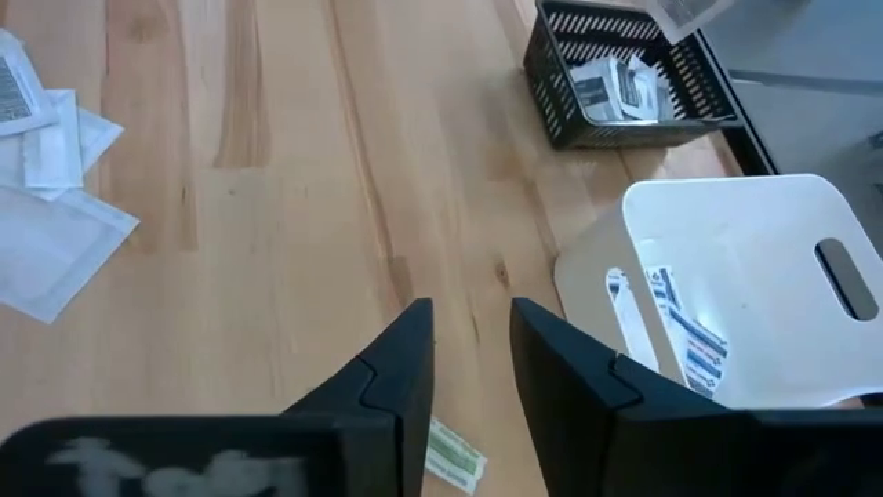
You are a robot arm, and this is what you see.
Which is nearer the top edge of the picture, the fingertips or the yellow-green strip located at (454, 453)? the fingertips
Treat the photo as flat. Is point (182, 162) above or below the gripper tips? above
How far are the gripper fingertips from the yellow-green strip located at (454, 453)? approximately 154 mm
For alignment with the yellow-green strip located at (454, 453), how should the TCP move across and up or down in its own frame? left 3 mm / down 128 mm
